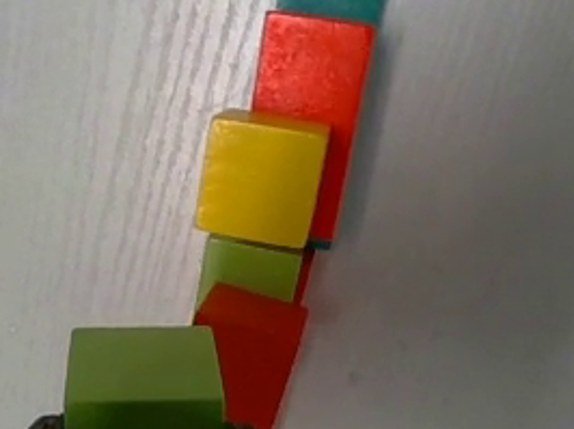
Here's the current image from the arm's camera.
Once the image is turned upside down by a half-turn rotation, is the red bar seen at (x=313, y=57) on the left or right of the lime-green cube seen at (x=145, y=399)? Left.
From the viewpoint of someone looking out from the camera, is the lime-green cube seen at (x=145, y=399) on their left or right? Left.
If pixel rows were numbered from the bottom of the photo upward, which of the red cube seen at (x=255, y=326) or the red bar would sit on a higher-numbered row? The red bar.
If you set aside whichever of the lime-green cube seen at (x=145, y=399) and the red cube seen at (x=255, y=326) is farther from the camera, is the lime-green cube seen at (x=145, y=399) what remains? Yes.
